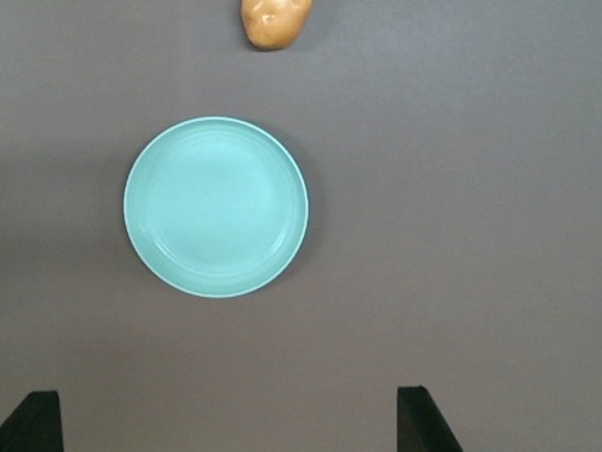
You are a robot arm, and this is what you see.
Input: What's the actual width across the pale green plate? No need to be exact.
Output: 197 millimetres.
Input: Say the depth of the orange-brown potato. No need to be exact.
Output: 542 millimetres.
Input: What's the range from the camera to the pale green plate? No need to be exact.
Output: 622 millimetres.
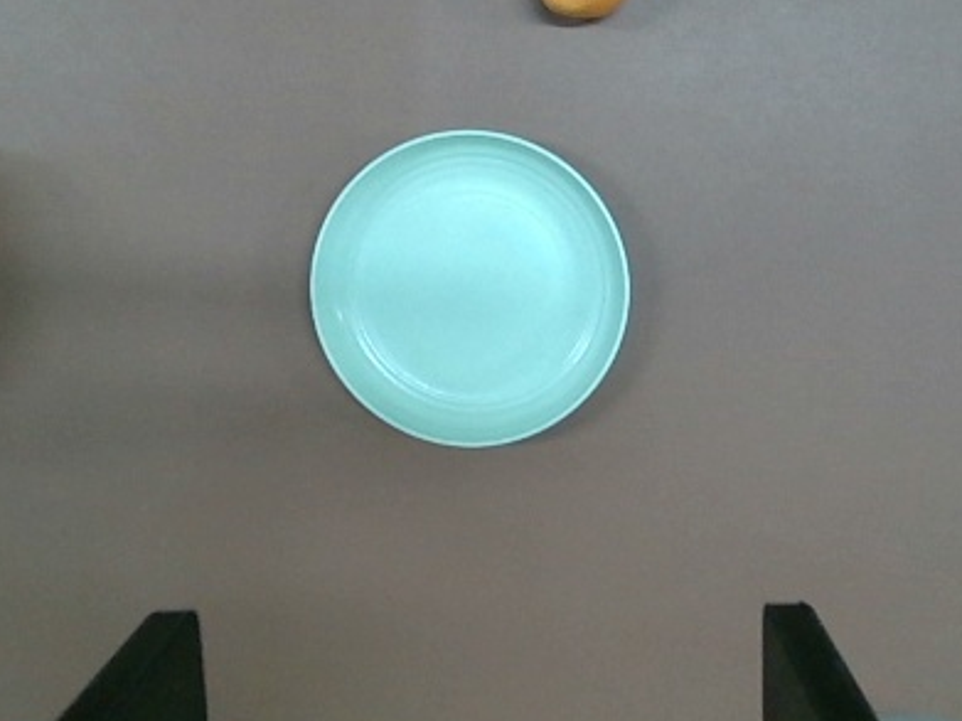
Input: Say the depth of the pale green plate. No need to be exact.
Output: 600 millimetres.
